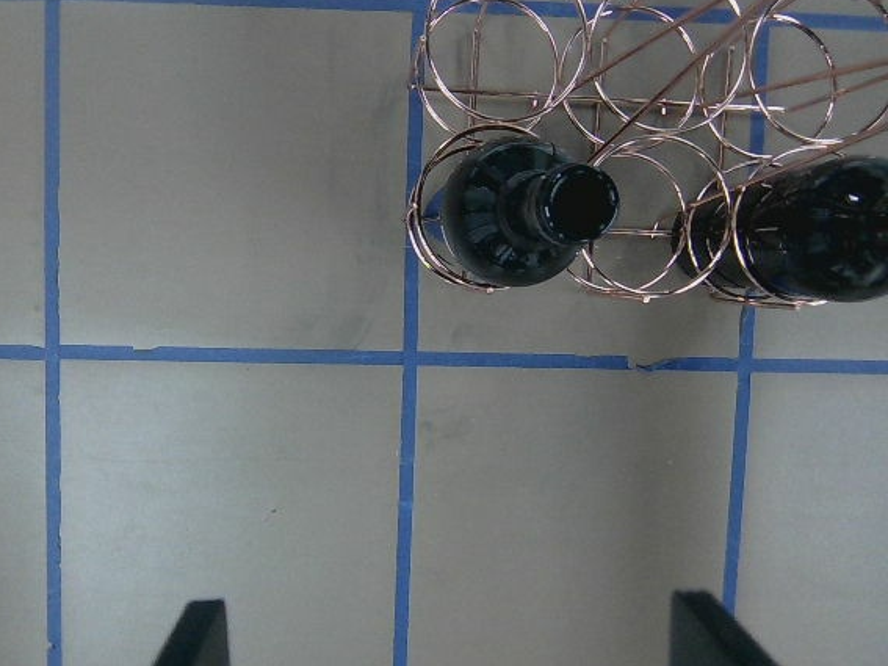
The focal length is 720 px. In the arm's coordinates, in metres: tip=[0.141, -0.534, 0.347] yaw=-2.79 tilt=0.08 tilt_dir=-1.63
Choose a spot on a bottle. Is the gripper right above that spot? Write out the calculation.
Bottle: at (523, 209)
Spot straight below the gripper: (394, 415)
Offset right in the picture: about 0.043 m
Offset up in the picture: about 0.106 m
Picture right, in the arm's axes = (cos(yaw), sin(yaw)) = (cos(-2.79), sin(-2.79)) = (-0.939, -0.344)
Picture up, in the arm's axes = (-sin(yaw), cos(yaw)) = (0.344, -0.939)
Move = offset right * picture right + offset up * picture up = 0.043 * (-0.939, -0.344) + 0.106 * (0.344, -0.939) = (-0.004, -0.114) m
Goal = tip + move = (0.141, -0.534) + (-0.004, -0.114) = (0.137, -0.648) m
Distance to move = sqrt((-0.004)^2 + (-0.114)^2) = 0.114 m
Lined up (within 0.02 m)? 0.114 >= 0.02, so no
